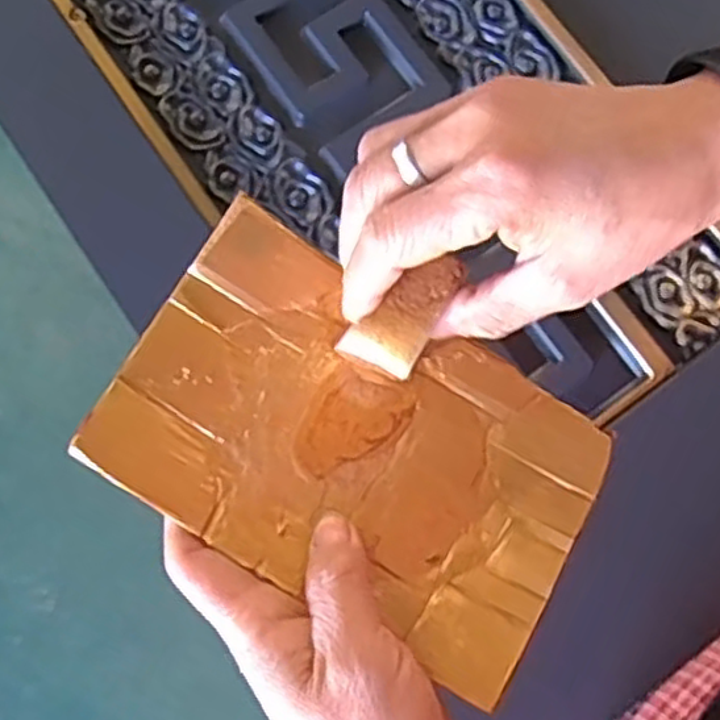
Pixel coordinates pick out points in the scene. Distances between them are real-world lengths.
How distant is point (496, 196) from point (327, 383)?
0.106 metres

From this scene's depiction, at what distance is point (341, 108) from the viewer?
0.520 metres

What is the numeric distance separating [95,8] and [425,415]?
1.230 ft

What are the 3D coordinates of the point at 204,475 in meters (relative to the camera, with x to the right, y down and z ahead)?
(-0.055, 0.041, 0.298)

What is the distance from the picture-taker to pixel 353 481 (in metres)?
0.309

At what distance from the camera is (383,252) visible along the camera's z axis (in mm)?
256

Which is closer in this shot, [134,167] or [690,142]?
[690,142]

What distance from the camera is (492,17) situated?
0.544m

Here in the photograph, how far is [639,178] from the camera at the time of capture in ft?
0.801

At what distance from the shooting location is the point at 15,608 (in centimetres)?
116.5

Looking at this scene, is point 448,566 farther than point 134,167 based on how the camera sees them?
No

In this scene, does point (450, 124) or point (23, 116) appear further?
point (23, 116)

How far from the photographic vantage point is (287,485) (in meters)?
0.306

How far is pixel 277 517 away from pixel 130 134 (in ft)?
0.948

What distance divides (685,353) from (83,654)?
37.49 inches

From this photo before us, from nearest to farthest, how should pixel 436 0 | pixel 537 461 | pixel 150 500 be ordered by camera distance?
1. pixel 150 500
2. pixel 537 461
3. pixel 436 0

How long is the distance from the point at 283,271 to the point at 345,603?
11.9 centimetres

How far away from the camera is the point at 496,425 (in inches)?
12.59

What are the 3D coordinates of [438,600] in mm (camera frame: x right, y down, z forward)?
(27, 83, 302)

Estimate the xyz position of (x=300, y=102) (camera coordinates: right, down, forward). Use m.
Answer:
(-0.037, -0.164, 0.521)

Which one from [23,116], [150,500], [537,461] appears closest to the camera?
[150,500]

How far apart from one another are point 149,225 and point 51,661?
88.0 centimetres

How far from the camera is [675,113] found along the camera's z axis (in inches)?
9.98
